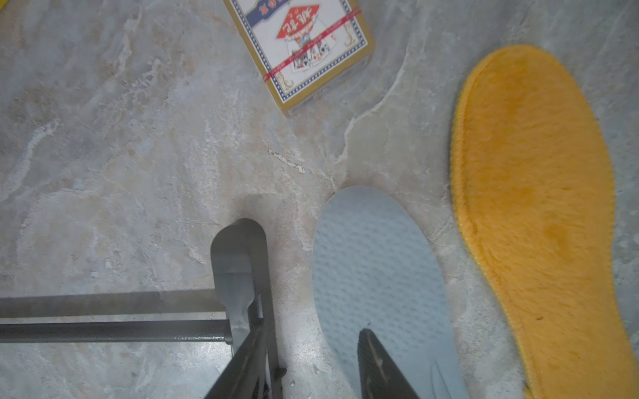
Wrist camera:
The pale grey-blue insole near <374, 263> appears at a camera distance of 15.7 cm.
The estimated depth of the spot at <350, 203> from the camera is 15.3 cm.
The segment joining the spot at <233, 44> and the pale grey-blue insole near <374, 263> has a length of 16.7 cm.
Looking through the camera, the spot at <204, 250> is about 16.8 cm away.
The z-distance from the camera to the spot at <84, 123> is 16.6 cm.
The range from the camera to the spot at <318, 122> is 14.9 cm.
